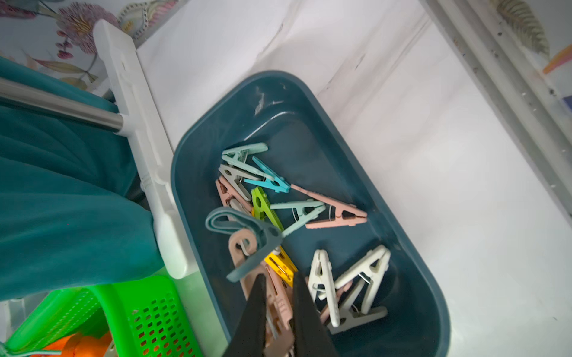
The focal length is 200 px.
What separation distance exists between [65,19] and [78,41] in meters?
0.034

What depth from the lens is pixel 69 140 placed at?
0.750 ft

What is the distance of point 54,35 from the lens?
0.309m

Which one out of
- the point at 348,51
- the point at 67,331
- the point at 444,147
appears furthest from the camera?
the point at 67,331

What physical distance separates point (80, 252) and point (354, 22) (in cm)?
32.5

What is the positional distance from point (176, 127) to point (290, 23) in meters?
0.203

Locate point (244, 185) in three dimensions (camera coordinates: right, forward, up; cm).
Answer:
(-5.1, 24.2, -0.7)

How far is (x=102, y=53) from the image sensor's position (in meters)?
0.286

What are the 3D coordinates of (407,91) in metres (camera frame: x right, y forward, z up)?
(0.118, 0.200, 0.079)

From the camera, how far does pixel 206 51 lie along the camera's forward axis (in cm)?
28.0

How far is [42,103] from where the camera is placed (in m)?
0.176

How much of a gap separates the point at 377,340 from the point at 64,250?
0.252 meters

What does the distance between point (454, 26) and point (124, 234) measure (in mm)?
374

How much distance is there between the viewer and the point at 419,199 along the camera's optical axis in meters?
0.193

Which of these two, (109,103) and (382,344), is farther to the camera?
(109,103)

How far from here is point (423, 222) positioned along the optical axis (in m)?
0.191

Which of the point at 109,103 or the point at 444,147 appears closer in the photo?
the point at 444,147

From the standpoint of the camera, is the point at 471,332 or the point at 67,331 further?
the point at 67,331

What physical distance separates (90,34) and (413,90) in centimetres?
50.2

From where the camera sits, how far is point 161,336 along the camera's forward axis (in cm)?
21.1

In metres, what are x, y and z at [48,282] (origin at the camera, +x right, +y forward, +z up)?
(-0.168, 0.138, -0.069)

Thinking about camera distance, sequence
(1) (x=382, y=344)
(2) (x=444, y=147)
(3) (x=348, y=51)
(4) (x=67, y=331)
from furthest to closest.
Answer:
(4) (x=67, y=331), (3) (x=348, y=51), (2) (x=444, y=147), (1) (x=382, y=344)

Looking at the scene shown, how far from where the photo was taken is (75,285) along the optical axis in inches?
6.17
